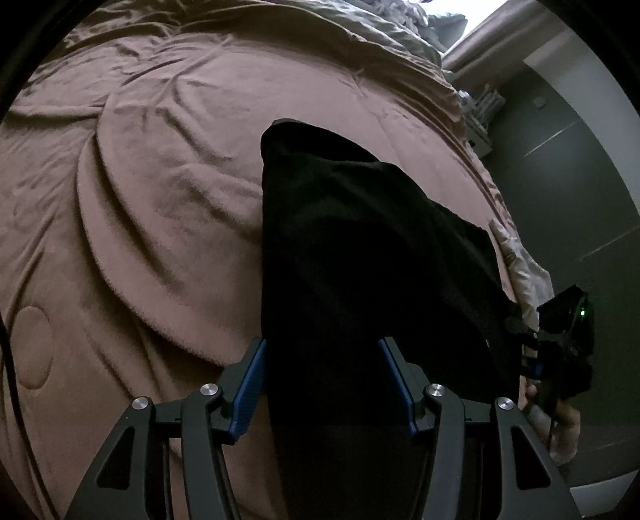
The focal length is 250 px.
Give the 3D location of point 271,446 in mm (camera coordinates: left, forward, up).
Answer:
(29, 119, -99)

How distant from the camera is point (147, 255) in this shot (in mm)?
125

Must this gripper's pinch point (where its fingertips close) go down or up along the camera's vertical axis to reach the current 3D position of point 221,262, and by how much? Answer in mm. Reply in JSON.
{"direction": "up", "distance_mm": 44}

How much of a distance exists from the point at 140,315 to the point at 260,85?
0.298 metres

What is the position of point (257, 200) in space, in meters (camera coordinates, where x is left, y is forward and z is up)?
(0.048, 0.175, 0.058)

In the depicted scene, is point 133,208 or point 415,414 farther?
point 133,208

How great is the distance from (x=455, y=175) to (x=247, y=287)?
45.7 centimetres

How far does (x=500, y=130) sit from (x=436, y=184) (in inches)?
58.64

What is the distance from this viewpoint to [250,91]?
0.737 ft

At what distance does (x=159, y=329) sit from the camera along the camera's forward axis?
0.366 ft

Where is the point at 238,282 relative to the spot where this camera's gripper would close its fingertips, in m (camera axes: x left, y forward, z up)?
(0.052, 0.017, 0.032)

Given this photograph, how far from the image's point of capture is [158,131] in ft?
0.503

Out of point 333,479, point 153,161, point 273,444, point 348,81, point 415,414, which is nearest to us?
point 415,414

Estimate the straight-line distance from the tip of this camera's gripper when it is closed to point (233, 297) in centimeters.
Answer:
5.9

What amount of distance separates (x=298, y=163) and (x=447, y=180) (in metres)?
0.346

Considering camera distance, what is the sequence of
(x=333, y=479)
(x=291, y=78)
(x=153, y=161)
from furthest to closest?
(x=291, y=78) > (x=153, y=161) > (x=333, y=479)

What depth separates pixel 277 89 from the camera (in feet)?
0.818

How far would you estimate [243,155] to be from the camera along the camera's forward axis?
18.6cm

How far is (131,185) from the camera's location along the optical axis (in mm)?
129

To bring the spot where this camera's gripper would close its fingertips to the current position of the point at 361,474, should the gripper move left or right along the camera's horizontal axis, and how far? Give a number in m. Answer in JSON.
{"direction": "right", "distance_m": 0.021}

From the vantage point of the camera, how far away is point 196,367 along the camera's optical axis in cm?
11.8

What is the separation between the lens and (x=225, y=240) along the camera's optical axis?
15.3 cm

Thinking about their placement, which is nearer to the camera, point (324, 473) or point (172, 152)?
point (324, 473)

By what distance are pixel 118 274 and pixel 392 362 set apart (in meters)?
0.154

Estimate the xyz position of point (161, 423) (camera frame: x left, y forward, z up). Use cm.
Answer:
(5.4, 6.0, -4.9)

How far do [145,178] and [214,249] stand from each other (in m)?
0.084
